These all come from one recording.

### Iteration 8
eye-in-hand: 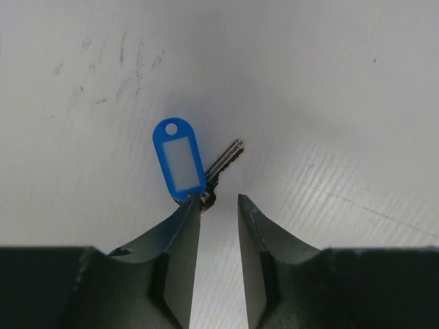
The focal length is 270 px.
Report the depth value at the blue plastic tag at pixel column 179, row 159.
around 141 mm

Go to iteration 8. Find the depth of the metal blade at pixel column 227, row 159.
around 156 mm


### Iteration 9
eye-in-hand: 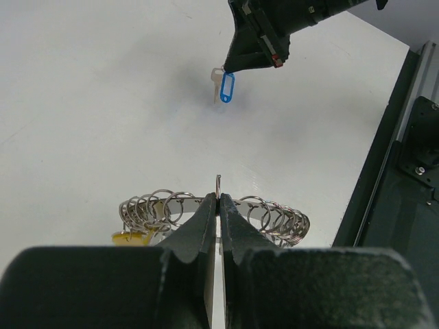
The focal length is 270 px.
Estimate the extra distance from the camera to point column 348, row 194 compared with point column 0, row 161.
around 75 mm

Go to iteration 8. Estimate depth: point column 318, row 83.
around 144 mm

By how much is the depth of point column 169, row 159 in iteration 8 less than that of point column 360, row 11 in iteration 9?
521 mm

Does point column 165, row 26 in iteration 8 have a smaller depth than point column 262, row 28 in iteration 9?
yes

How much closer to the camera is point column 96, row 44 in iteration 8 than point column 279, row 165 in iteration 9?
266 mm

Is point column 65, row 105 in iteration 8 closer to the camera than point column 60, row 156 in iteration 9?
yes

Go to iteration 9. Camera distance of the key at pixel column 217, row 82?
around 410 mm

